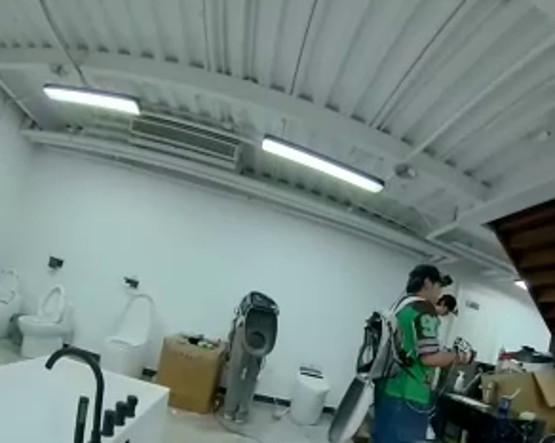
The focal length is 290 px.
how far away is point (x=379, y=398) from the camera in this shot
Answer in a sentence.
The distance from the camera to point (x=379, y=398) is 1.3 metres.
Would you say point (x=175, y=99) or point (x=240, y=257) is farther from the camera? Answer in a sentence.
Depth comparison of point (x=175, y=99) and point (x=240, y=257): the farther is point (x=240, y=257).
How far is point (x=318, y=154) from me, looking through this camera? Answer in a sentence.
Relative to the camera, point (x=318, y=154) sits at a depth of 2.7 metres.
